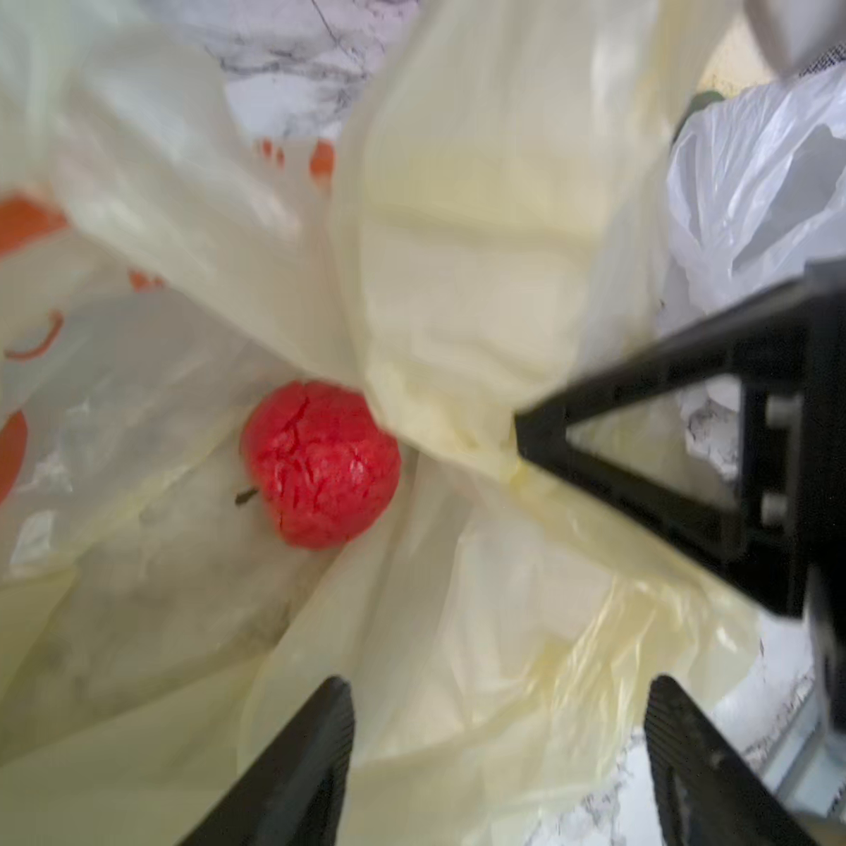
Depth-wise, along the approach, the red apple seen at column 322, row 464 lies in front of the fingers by 0.100 metres.
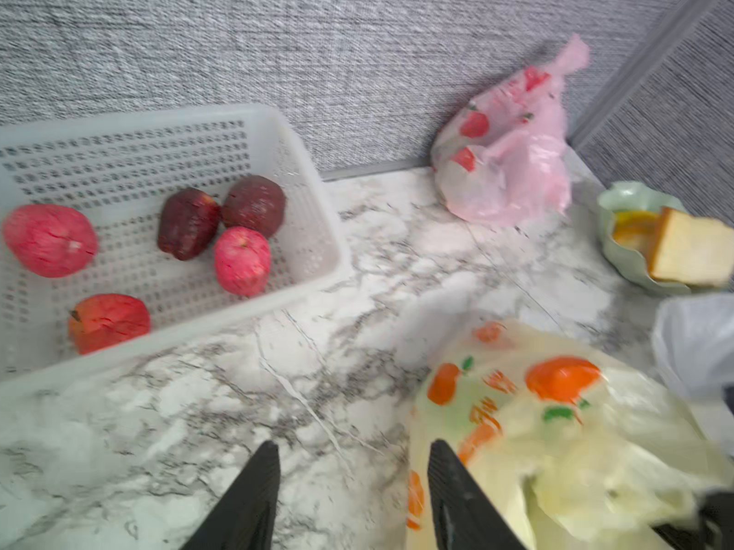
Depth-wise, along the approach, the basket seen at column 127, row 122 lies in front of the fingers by 0.314 metres.
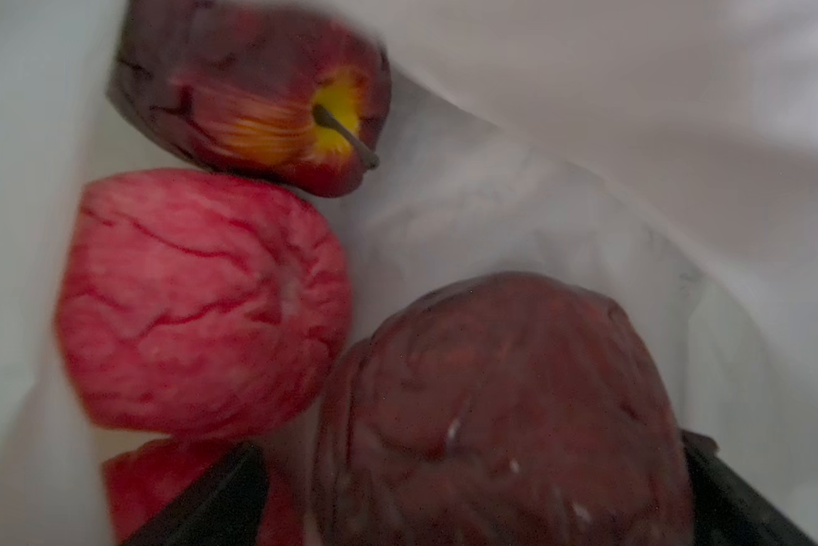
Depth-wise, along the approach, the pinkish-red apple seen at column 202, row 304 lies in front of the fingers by 0.012 metres.
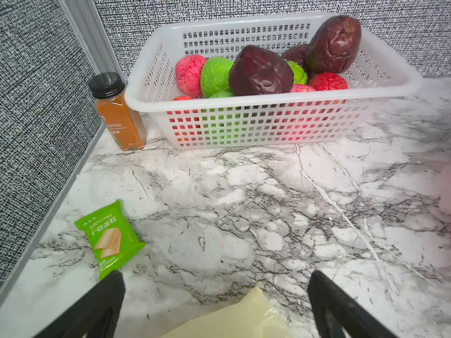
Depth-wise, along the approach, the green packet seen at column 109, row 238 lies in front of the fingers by 0.098 metres.
